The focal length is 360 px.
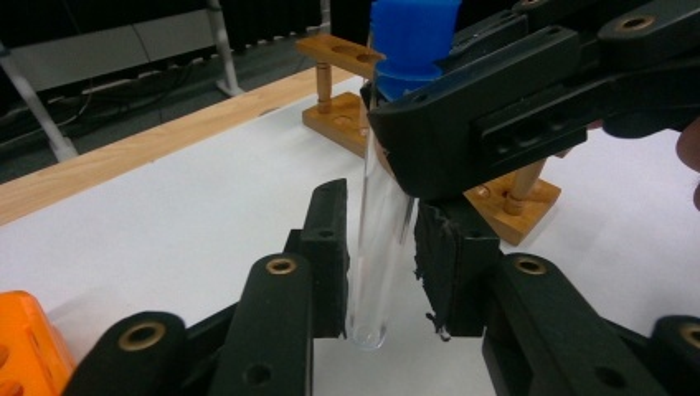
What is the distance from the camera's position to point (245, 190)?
0.300 meters

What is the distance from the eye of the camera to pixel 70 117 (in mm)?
1569

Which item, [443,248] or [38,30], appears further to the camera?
[38,30]

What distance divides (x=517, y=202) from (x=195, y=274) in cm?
22.6

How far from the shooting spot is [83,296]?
0.224 meters

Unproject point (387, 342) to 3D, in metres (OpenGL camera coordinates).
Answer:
(0.021, -0.082, -0.203)

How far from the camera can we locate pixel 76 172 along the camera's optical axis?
35.1 cm

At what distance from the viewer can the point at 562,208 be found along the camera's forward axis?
0.931 ft

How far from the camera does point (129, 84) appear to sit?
1.846 metres

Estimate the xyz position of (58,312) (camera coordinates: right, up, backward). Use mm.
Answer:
(-177, -69, -216)

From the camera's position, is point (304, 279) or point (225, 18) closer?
point (304, 279)

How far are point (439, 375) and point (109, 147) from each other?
0.391 metres

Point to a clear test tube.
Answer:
(375, 248)

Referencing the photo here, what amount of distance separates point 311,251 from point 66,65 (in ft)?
5.547

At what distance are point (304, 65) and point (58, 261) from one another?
1986mm

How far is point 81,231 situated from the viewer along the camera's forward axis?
265 mm

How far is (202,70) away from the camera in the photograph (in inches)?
78.30

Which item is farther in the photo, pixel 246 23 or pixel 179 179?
pixel 246 23
